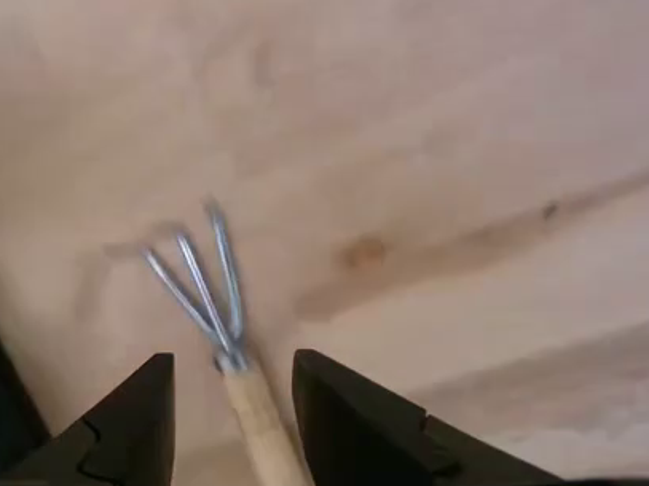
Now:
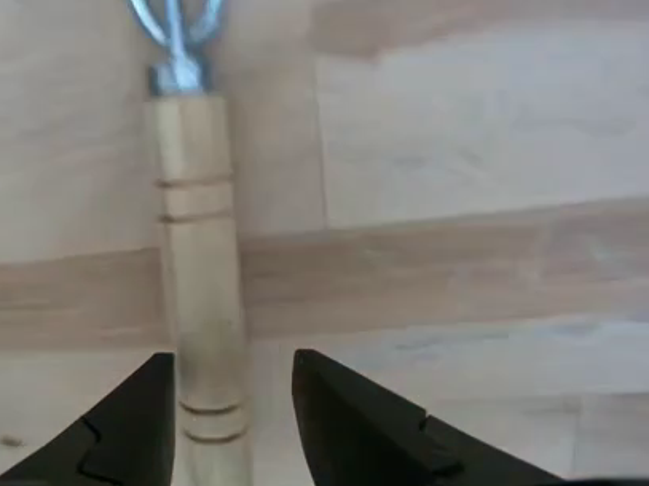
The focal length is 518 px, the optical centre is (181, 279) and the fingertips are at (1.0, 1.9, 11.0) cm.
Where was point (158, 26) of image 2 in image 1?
[210, 327]
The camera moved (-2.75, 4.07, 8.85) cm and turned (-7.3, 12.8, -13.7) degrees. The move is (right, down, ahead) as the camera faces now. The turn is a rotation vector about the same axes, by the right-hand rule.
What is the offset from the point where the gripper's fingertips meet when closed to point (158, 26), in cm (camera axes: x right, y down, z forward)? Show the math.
In image 1: (210, 327)
Lens distortion: small
With the camera's turn undone = (210, 327) rotated by (7.3, -12.8, 13.7) degrees = (90, 253)
Parallax in y = 253 - 26 = 227 px
Pixels from centre = 253 - 279 = -26 px
Depth = (focal length * move down - pixels from centre * move ahead) / parallax = (518 * 4.07 - (-26) * 8.85) / 227 = (2108.26 - (-230.1)) / 227 = 2338.36 / 227 = 10.3 cm
Right of the camera = (x - centre x) * depth / focal length = (158 - 181) * 10.3 / 518 = -0.5 cm
Down from the camera = (y - centre y) * depth / focal length = (26 - 279) * 10.3 / 518 = -5.0 cm
From the fingertips = (right, down, depth) - fingertips = (-0.5, -5.0, 10.3) - (1.0, 1.9, 11.0) = (-1.5, -6.9, -0.7) cm
Between the fingers? no
